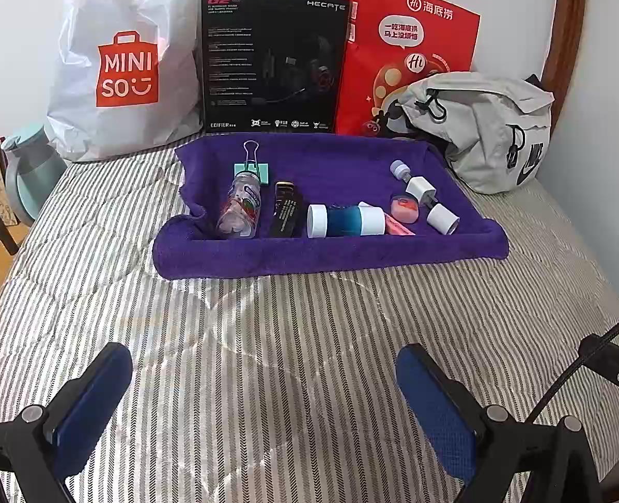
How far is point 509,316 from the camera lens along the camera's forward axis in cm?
29.3

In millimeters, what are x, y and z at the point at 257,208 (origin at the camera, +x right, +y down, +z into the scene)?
(-53, -43, 318)

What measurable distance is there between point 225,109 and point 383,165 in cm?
25.2

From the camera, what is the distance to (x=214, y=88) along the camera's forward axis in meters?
0.414

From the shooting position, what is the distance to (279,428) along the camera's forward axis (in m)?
0.198

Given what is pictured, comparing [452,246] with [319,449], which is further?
[452,246]

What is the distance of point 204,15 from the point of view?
328mm

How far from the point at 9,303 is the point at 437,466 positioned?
0.422 m

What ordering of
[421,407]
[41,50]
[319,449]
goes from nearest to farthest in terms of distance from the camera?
[421,407], [319,449], [41,50]

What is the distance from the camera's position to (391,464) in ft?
0.612

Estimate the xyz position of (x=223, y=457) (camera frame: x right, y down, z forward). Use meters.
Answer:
(-0.054, 0.140, 0.177)

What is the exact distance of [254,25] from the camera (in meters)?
0.354

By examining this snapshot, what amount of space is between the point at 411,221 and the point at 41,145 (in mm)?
559

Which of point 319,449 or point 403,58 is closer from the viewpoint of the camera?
point 319,449

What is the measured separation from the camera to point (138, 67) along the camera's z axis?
303mm

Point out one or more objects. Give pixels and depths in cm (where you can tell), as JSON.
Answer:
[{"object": "blue-and-white cylinder", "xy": [344, 220], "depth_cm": 30.6}, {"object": "purple towel", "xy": [321, 253], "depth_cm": 28.4}, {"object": "white Miniso bag", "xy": [125, 67], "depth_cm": 29.6}, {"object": "clear candy bottle", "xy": [241, 206]}, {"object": "red paper bag", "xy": [409, 51], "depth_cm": 39.7}, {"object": "green binder clip", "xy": [259, 171], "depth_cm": 37.3}]

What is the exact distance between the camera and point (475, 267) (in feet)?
1.102

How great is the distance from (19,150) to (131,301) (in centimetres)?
36.0
